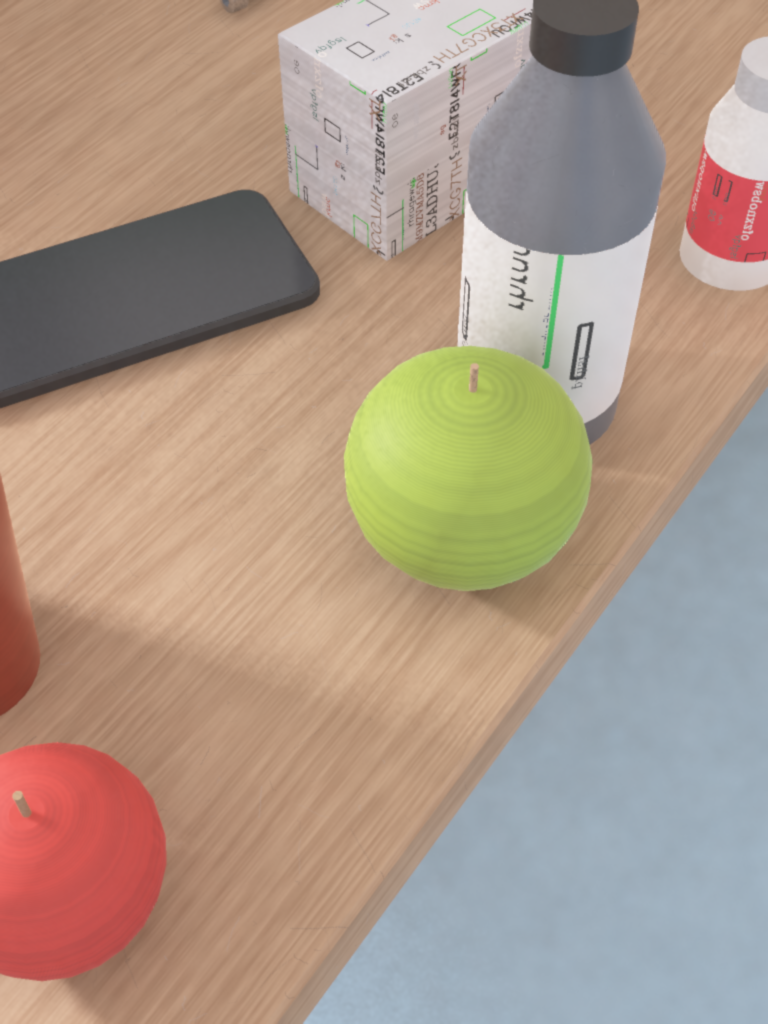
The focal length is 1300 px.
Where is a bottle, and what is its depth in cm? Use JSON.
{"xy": [564, 206], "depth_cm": 38.8}
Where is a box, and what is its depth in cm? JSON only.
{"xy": [394, 108], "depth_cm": 48.7}
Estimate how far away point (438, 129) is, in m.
0.514
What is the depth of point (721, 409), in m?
0.492
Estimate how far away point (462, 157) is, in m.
0.536
